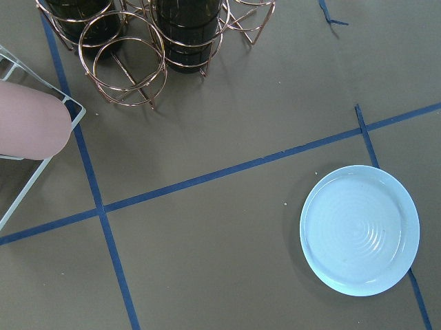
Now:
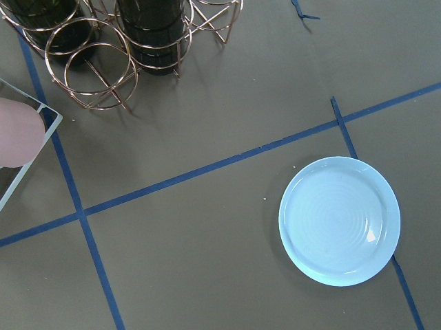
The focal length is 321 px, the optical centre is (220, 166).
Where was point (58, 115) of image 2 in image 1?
[82, 108]
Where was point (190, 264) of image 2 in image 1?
[208, 266]
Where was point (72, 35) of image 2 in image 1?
[104, 28]
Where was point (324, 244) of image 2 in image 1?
[342, 252]
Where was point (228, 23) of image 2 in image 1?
[259, 24]
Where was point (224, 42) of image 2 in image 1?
[252, 43]
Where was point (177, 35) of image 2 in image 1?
[211, 34]
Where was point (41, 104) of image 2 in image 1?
[65, 96]
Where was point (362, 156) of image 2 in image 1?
[383, 166]
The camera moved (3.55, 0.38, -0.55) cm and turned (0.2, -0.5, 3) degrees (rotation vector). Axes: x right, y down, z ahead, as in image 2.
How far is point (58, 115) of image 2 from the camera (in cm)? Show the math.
Same point in image 1: (82, 108)
Lens distortion: small
Without the rotation = (82, 108) rotated by (-0.2, 0.5, -3) degrees = (83, 117)
Disparity in x = 83 - 58 = 25 px
Pixels from centre = 83 - 220 = -137 px
Depth = (focal length * move right - pixels from centre * move ahead) / disparity = (321 * 3.55 - (-137) * (-0.55)) / 25 = (1139.55 - 75.35) / 25 = 1064.2 / 25 = 42.6 cm
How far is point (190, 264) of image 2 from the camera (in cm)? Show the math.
Same point in image 1: (208, 266)
Lens distortion: small
Without the rotation = (208, 266) rotated by (-0.2, 0.5, -3) degrees = (216, 268)
Disparity in x = 216 - 190 = 26 px
Pixels from centre = 216 - 220 = -4 px
Depth = (focal length * move right - pixels from centre * move ahead) / disparity = (321 * 3.55 - (-4) * (-0.55)) / 26 = (1139.55 - 2.2) / 26 = 1137.35 / 26 = 43.7 cm
